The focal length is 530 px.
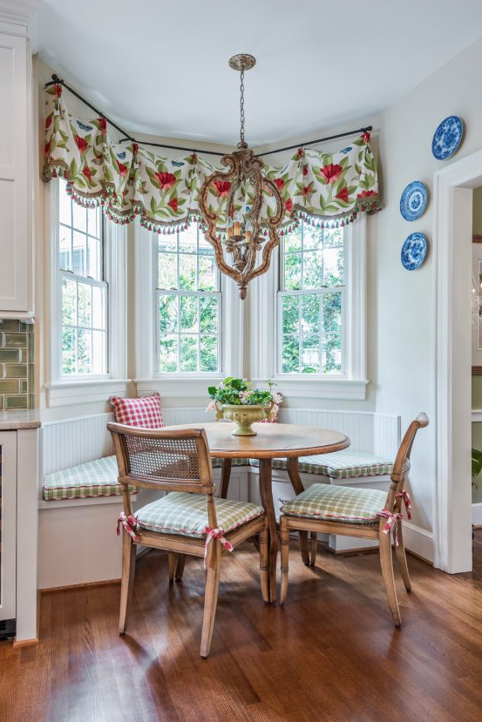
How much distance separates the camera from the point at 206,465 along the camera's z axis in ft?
6.75

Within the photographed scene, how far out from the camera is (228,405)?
2740 mm

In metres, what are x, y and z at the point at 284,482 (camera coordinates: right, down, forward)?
(0.28, 0.79, 3.43)

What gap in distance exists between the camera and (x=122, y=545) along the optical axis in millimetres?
2524

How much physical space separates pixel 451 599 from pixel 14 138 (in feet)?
9.98

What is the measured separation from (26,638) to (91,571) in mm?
604

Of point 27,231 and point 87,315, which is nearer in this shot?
point 27,231

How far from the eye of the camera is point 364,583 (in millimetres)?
2788

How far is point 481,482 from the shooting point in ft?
12.6

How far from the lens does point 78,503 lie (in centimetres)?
271

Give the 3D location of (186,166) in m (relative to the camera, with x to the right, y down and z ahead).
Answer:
(-0.39, -1.39, 3.79)

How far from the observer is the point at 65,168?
117 inches

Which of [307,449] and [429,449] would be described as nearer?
[307,449]

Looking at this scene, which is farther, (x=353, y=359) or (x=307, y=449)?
(x=353, y=359)

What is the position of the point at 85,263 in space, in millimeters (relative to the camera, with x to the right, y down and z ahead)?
(-1013, -637, 3438)

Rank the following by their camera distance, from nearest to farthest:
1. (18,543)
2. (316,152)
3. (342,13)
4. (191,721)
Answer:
(191,721), (18,543), (342,13), (316,152)

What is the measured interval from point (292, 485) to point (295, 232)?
77.5 inches

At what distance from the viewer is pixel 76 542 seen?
8.97ft

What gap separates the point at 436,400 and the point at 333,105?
204cm

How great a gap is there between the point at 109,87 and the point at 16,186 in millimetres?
1193

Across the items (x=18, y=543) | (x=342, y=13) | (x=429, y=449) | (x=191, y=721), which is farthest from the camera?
(x=429, y=449)

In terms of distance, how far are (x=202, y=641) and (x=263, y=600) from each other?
0.57 metres

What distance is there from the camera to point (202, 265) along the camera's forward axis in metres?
4.08
